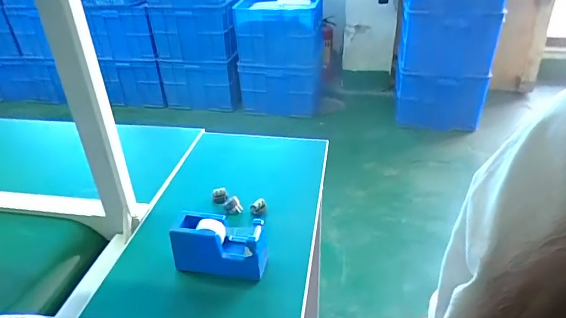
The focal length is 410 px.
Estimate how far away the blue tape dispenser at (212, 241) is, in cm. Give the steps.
Endpoints: (170, 240), (267, 250)
Real size ≈ 14.3 cm
Apparent size = √((267 - 170)² + (250 - 240)²) = 98 px
Depth = focal length · real size / apparent size = 410 · 14.3 / 98 = 59.8 cm
